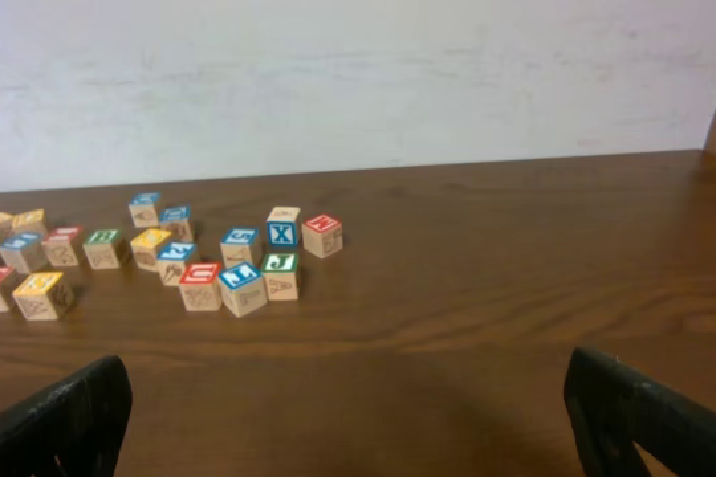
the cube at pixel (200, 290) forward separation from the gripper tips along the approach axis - 238 mm
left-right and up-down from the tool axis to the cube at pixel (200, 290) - left 119 mm, then down 121 mm
